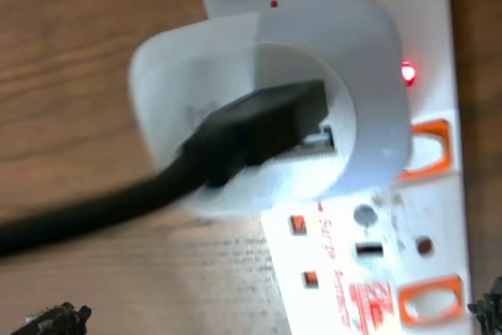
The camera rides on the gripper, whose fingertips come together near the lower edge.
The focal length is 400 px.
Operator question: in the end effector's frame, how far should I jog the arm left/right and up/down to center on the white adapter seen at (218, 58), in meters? In the gripper's own frame, pointing the fingers straight at the white adapter seen at (218, 58) calls for a shift of 0.011 meters to the left and 0.059 meters up.
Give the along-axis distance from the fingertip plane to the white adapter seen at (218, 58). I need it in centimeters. The remaining forward travel before the fingers are even with the white adapter seen at (218, 58) is 1.8 centimeters.
